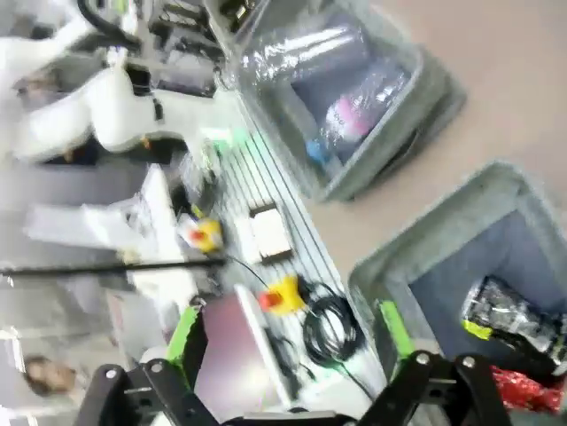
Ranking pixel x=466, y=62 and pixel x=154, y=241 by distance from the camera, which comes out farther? pixel x=154, y=241
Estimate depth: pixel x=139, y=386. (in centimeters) 8.8 centimetres
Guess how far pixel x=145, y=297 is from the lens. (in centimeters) 110.5 centimetres
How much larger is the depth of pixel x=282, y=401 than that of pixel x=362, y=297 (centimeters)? 33.7 centimetres
